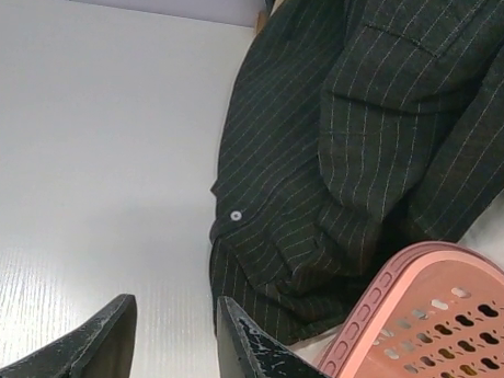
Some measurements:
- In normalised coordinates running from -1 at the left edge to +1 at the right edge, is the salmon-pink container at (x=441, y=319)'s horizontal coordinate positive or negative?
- Positive.
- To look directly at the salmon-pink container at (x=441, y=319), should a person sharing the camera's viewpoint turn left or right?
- Right.
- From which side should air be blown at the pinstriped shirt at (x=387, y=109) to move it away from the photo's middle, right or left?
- Left.
